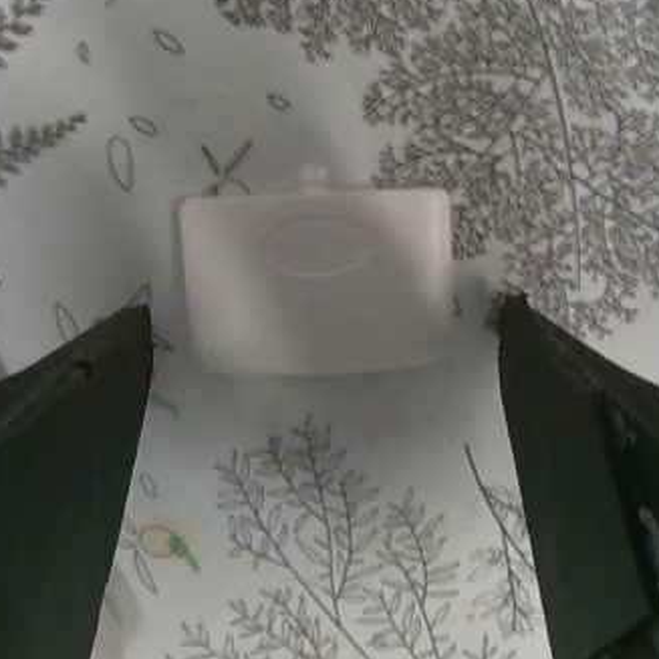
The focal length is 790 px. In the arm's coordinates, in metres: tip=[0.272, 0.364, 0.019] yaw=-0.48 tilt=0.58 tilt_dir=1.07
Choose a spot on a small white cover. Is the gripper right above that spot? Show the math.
Small white cover: at (333, 281)
Where the gripper would land: (323, 315)
Offset right in the picture: about 0.002 m
Offset up in the picture: about 0.007 m
Picture right, in the arm's axes = (cos(yaw), sin(yaw)) = (cos(-0.48), sin(-0.48)) = (0.887, -0.462)
Picture up, in the arm's axes = (-sin(yaw), cos(yaw)) = (0.462, 0.887)
Move = offset right * picture right + offset up * picture up = 0.002 * (0.887, -0.462) + 0.007 * (0.462, 0.887) = (0.005, 0.005) m
Goal = tip + move = (0.272, 0.364) + (0.005, 0.005) = (0.277, 0.369) m
Distance to move = sqrt(0.005^2 + 0.005^2) = 0.007 m
Lined up (within 0.02 m)? 0.007 < 0.02, so yes
